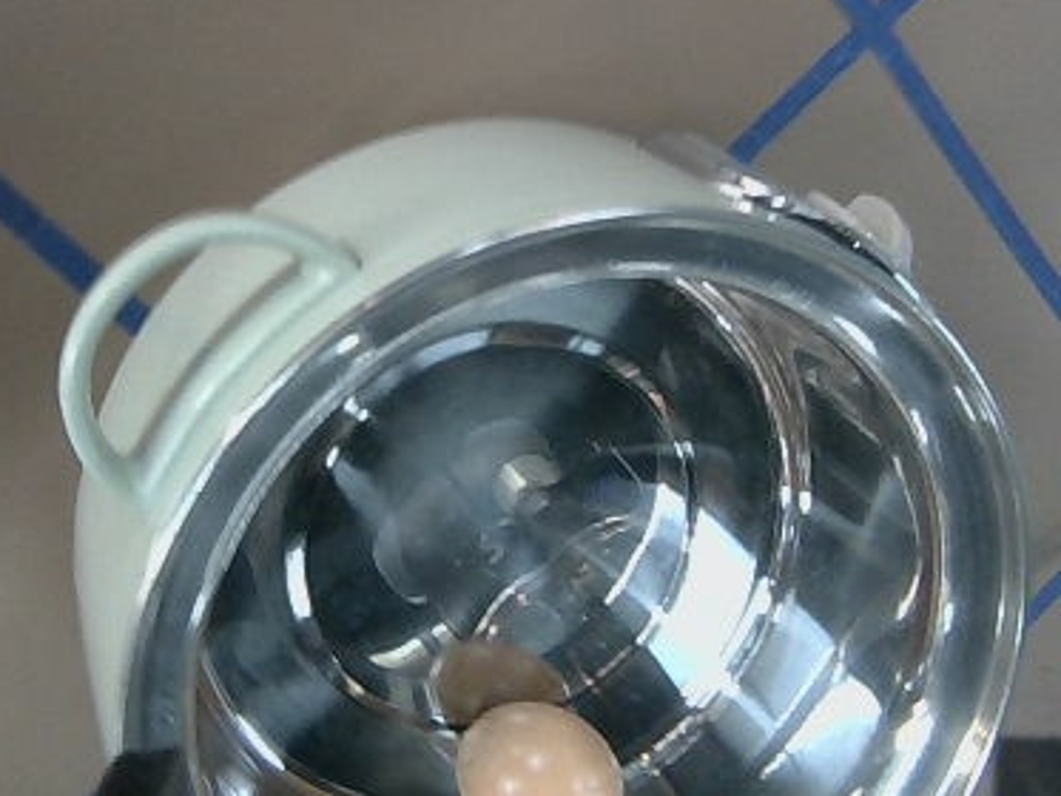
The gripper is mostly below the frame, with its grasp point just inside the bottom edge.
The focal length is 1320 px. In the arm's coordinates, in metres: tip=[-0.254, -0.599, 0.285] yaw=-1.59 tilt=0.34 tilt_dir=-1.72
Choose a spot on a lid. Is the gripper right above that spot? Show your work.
Lid: pixel (649, 470)
Going straight down, the gripper lands at: (229, 360)
Error right in the picture: about 0.127 m
Error up in the picture: about -0.038 m
Picture right, in the arm's axes = (cos(yaw), sin(yaw)) = (cos(-1.59), sin(-1.59)) = (-0.019, -1.000)
Picture up, in the arm's axes = (-sin(yaw), cos(yaw)) = (1.000, -0.019)
Move = error right * picture right + error up * picture up = 0.127 * (-0.019, -1.000) + (-0.038) * (1.000, -0.019) = (-0.040, -0.126) m
Goal = tip + move = (-0.254, -0.599) + (-0.040, -0.126) = (-0.294, -0.725) m
Length of the move = sqrt((-0.040)^2 + (-0.126)^2) = 0.132 m
Lined up (within 0.02 m)? 0.132 >= 0.02, so no
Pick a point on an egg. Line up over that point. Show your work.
Egg: pixel (536, 774)
Going straight down, the gripper lands at: (229, 360)
Error right in the picture: about 0.067 m
Error up in the picture: about -0.107 m
Picture right, in the arm's axes = (cos(yaw), sin(yaw)) = (cos(-1.59), sin(-1.59)) = (-0.019, -1.000)
Picture up, in the arm's axes = (-sin(yaw), cos(yaw)) = (1.000, -0.019)
Move = error right * picture right + error up * picture up = 0.067 * (-0.019, -1.000) + (-0.107) * (1.000, -0.019) = (-0.108, -0.065) m
Goal = tip + move = (-0.254, -0.599) + (-0.108, -0.065) = (-0.362, -0.664) m
Length of the move = sqrt((-0.108)^2 + (-0.065)^2) = 0.126 m
Lined up before moving (within 0.02 m)? 0.126 >= 0.02, so no
